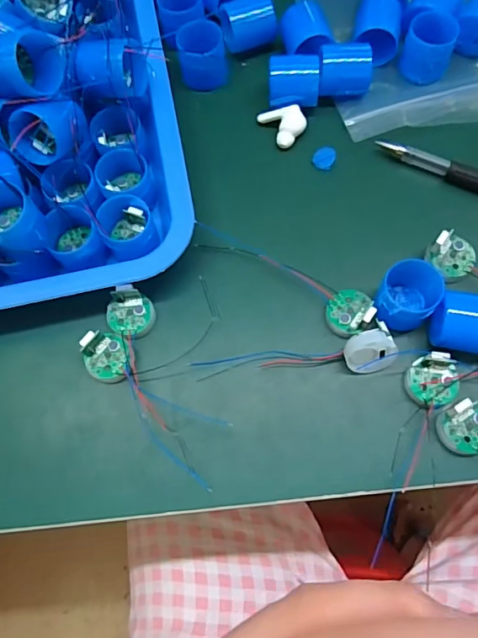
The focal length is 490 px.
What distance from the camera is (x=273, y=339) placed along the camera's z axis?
0.275 m

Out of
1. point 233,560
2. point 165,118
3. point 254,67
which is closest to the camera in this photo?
point 165,118

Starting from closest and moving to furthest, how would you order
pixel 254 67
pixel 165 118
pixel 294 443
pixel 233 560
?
1. pixel 294 443
2. pixel 165 118
3. pixel 254 67
4. pixel 233 560

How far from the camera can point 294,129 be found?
303mm

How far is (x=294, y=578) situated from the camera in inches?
16.94

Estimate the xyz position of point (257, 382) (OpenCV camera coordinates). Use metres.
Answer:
(0.010, 0.034, 0.265)

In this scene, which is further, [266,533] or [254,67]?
[266,533]

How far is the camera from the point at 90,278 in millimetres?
266

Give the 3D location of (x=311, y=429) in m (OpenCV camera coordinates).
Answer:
(0.037, 0.057, 0.254)

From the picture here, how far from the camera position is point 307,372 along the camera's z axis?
26.7cm

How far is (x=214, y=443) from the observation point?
251 mm

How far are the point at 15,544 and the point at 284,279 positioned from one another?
96.3cm

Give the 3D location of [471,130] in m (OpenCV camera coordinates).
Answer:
(0.144, -0.117, 0.305)

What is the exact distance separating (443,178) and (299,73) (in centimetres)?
10.7

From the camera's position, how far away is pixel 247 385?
264 millimetres

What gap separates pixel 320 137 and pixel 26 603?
105.4cm

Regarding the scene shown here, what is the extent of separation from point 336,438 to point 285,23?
262 millimetres

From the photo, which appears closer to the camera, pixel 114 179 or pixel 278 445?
pixel 278 445

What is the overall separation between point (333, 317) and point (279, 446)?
7.4 cm

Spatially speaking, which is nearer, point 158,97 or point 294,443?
point 294,443

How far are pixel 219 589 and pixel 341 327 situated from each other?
27.0cm

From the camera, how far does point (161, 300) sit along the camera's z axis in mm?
280

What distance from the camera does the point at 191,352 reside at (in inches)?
10.68
